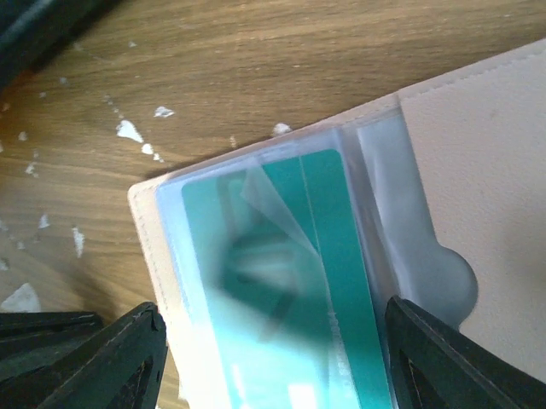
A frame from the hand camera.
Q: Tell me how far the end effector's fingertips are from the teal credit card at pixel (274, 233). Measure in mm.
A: 25 millimeters
